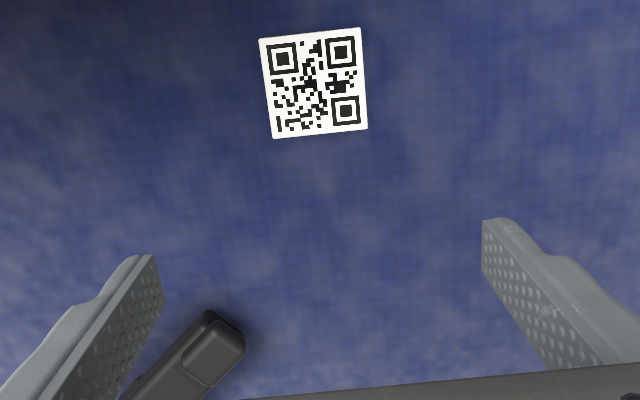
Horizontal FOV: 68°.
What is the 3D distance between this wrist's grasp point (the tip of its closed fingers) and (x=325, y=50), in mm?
224

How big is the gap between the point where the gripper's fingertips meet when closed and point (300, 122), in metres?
0.22

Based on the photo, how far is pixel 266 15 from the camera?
1.111 feet

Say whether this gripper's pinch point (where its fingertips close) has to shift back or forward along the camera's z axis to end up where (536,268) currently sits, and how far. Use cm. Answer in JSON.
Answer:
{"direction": "back", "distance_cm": 3.7}

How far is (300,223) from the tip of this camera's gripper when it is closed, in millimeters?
234

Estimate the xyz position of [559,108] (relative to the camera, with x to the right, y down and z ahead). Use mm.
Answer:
(185, -71, 364)

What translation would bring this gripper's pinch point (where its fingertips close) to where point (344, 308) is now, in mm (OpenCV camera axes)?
(22, 77, 264)

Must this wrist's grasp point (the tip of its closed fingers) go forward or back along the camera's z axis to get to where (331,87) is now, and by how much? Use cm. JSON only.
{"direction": "forward", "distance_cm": 19.2}

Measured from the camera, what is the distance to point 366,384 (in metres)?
0.46

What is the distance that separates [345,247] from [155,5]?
23.7cm

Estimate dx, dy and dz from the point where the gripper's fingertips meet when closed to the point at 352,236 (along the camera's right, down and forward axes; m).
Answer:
(0.028, 0.010, 0.238)

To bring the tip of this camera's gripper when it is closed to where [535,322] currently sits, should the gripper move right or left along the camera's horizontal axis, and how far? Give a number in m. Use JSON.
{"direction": "right", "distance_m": 0.055}

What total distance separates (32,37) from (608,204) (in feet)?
1.54

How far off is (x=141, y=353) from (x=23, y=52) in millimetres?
275

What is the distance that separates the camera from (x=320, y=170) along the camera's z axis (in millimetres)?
380

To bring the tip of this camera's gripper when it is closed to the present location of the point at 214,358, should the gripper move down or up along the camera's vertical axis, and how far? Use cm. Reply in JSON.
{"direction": "down", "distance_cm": 10.7}

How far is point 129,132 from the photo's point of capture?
36.8 cm

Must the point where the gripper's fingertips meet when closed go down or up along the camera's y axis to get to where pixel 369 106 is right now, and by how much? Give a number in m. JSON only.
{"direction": "up", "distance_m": 0.093}

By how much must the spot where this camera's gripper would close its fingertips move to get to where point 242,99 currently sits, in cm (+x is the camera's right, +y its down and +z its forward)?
(-5.9, -9.8, 19.7)

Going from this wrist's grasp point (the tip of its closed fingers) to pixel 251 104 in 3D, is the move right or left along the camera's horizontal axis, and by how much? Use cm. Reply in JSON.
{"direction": "left", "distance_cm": 5.2}
